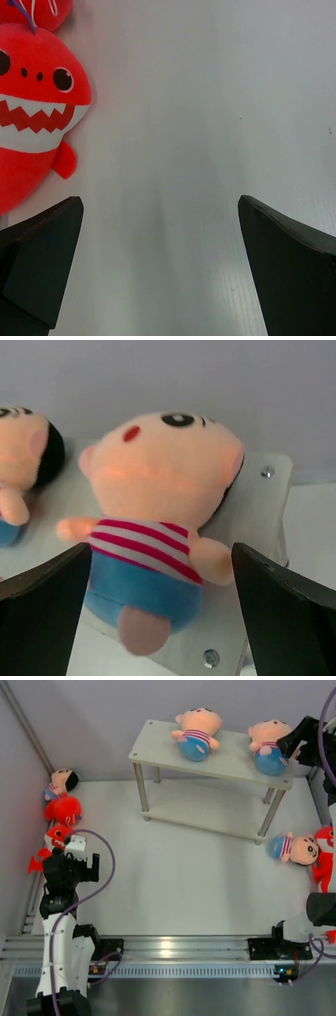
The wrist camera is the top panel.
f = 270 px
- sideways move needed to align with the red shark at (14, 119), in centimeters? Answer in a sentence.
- Centering the tool tip on the red shark at (14, 119) calls for a sideways translation of 12.8 cm to the left.
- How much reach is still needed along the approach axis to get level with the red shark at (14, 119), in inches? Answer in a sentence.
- To be level with the red shark at (14, 119), the gripper must still advance 4.1 in.
